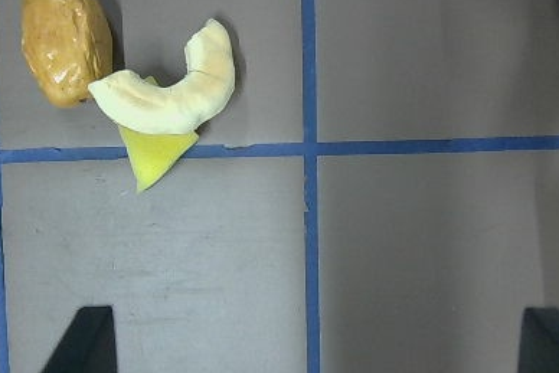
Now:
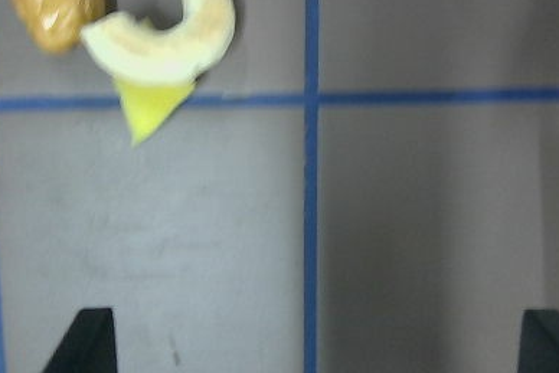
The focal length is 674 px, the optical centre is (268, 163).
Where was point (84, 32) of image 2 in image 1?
[92, 88]
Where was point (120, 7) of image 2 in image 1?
[127, 66]
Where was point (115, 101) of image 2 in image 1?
[122, 152]
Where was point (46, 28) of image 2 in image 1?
[56, 84]
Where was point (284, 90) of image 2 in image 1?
[284, 141]
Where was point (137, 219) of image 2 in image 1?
[142, 266]
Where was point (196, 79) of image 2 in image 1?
[198, 129]
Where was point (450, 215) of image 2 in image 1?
[448, 261]
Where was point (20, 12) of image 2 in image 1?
[32, 70]
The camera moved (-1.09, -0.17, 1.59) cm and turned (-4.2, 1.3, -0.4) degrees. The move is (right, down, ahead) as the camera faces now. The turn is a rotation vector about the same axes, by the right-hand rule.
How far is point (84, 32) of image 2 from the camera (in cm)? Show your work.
Match in image 1: (92, 88)
Lens distortion: small
Without the rotation = (92, 88) rotated by (4.2, -1.3, 0.4) degrees = (74, 36)
Parallax in x = 74 - 84 = -10 px
Pixels from centre = 74 - 268 = -194 px
Depth = (focal length · move right - pixels from centre · move ahead) / parallax = (674 · (-1.09) - (-194) · 1.59) / (-10) = (-734.66 - (-308.46)) / (-10) = -426.2 / (-10) = 42.6 cm
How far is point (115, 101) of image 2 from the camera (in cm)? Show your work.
Match in image 1: (122, 152)
Lens distortion: small
Without the rotation = (122, 152) rotated by (4.2, -1.3, 0.4) degrees = (106, 101)
Parallax in x = 106 - 115 = -9 px, too small to triangulate
Depth by eye ≈ 48.2 cm
